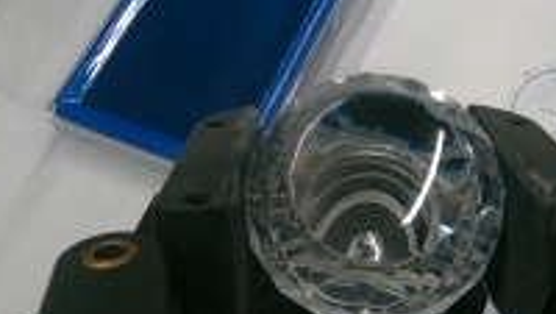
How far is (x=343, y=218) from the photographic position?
0.103 metres

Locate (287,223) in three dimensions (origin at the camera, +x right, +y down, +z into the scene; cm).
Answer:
(0.2, 1.1, 9.7)

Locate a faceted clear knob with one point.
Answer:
[373, 204]

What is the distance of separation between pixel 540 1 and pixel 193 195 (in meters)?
0.201

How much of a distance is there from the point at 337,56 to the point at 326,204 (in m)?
0.146

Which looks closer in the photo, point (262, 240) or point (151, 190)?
point (262, 240)

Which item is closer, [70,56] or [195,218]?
[195,218]

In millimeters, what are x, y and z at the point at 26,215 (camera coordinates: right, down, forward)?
(-96, 23, 240)

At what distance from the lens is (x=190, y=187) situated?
0.086 metres

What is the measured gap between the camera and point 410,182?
10.3 cm

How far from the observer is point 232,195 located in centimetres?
8.6

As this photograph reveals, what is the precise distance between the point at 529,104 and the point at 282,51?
94 mm

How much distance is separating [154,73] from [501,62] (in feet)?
0.436

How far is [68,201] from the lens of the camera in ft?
0.785

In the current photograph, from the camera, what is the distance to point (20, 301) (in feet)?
0.737

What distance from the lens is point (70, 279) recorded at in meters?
0.075

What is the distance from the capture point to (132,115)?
0.762 ft

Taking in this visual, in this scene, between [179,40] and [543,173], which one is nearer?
[543,173]
